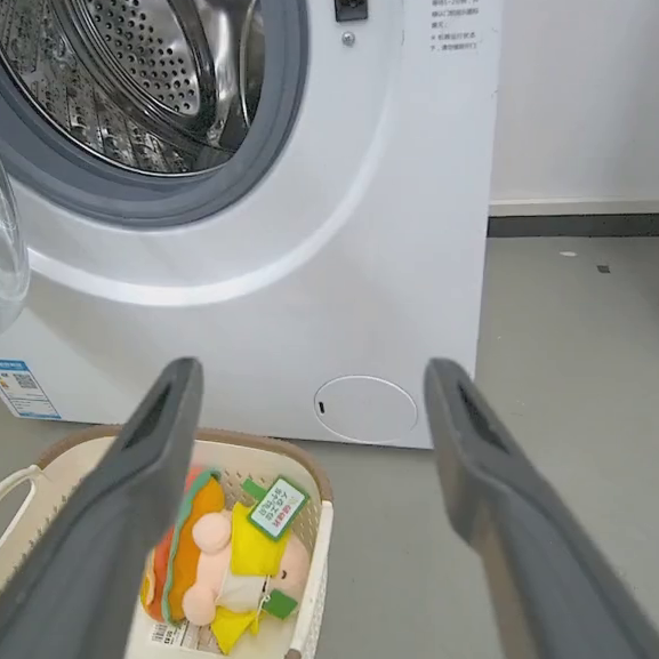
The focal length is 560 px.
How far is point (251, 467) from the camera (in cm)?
54.2
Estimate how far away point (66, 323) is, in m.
0.629
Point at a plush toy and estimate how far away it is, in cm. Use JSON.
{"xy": [251, 567], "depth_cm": 50.1}
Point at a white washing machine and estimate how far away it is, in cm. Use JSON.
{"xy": [236, 83], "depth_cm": 80.9}
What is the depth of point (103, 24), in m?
0.785
